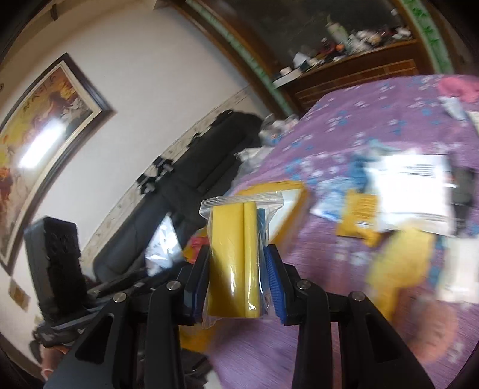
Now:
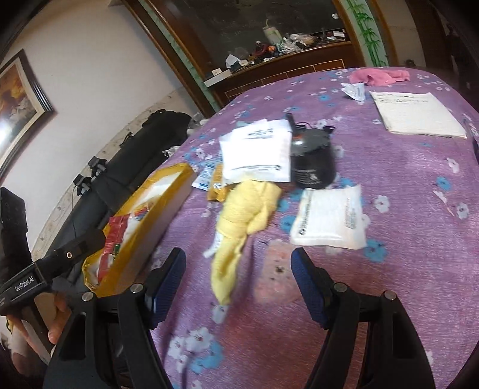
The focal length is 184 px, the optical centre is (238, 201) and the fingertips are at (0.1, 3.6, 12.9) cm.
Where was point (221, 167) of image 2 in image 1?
[371, 202]
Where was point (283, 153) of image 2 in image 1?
[445, 200]
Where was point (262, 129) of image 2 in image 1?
[419, 163]
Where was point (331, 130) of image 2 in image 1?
[474, 176]
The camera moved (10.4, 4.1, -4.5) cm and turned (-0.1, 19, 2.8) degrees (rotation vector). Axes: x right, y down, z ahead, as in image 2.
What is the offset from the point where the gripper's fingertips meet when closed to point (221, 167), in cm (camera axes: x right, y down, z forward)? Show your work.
In image 1: (371, 202)
Lens distortion: too large to triangulate
Estimated depth ~ 24.5 cm
Right of the camera = (x - centre x) * depth / focal length = (221 - 238) * 24.5 / 184 = -2.3 cm
Down from the camera = (y - centre y) * depth / focal length = (167 - 201) * 24.5 / 184 = -4.5 cm
From the fingertips = (right, down, depth) - fingertips = (-2.3, -4.5, 24.5) - (0.1, 3.6, 12.9) = (-2.4, -8.1, 11.6) cm
If I closed now, would that point be between the fingertips? no
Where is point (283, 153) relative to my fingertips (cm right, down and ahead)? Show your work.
In image 1: (445, 200)
Lens distortion: too large to triangulate
Estimated depth ~ 18.7 cm
Right of the camera ~ 4.7 cm
Down from the camera ~ -5.0 cm
From the fingertips = (right, down, depth) - fingertips = (4.7, -5.0, 18.7) - (0.1, 3.6, 12.9) = (4.6, -8.6, 5.8) cm
If I closed now, would that point be between the fingertips? no
